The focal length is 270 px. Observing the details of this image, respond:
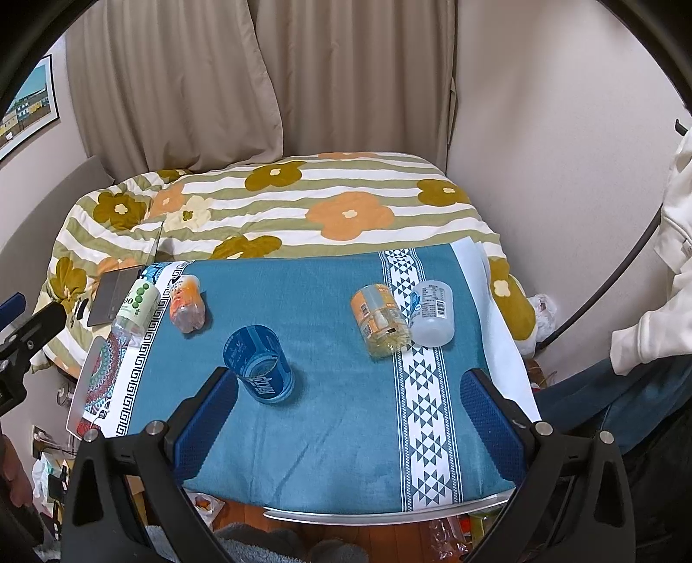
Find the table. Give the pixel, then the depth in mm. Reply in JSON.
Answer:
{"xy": [337, 442], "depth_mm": 272}

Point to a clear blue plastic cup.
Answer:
[259, 366]

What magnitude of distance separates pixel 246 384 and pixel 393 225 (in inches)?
26.67

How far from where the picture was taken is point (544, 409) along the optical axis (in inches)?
15.05

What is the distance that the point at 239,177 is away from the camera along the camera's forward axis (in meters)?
1.06

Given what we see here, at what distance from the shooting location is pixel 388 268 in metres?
0.45

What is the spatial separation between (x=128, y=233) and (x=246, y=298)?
975 millimetres

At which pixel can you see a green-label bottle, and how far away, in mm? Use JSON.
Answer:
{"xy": [136, 308], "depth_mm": 337}

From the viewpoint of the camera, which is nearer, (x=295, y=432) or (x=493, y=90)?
(x=295, y=432)

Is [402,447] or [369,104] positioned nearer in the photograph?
[402,447]

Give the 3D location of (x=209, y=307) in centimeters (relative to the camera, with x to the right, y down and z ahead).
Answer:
(-22.4, 2.2, 39.3)

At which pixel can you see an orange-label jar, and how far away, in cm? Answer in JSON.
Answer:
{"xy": [380, 321], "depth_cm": 31.6}

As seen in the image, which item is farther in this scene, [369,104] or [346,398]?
[369,104]

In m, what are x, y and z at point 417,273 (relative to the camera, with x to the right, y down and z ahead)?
(0.118, -0.035, 0.437)

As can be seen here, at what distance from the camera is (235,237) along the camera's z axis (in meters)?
0.82

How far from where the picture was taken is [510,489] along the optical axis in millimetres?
206

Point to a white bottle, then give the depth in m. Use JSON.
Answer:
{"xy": [432, 314], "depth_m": 0.316}

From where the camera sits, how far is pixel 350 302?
15.80 inches

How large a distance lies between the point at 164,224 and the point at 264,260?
31.58 inches

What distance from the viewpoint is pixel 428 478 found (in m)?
0.23

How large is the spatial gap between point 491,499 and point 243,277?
0.49 m

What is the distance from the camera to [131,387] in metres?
0.29

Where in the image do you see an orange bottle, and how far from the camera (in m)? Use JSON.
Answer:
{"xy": [187, 303], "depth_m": 0.339}
